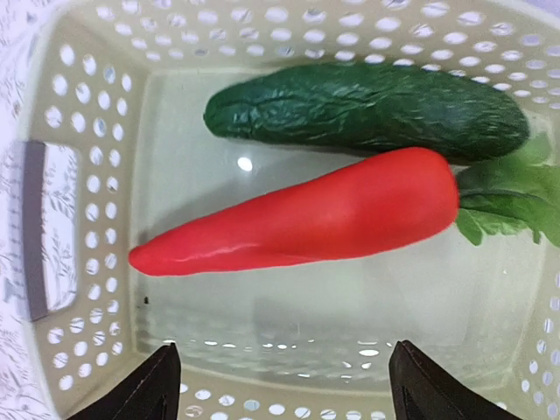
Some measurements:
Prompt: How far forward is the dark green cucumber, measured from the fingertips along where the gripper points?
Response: Approx. 6.1 centimeters.

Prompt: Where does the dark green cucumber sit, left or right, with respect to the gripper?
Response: Right.

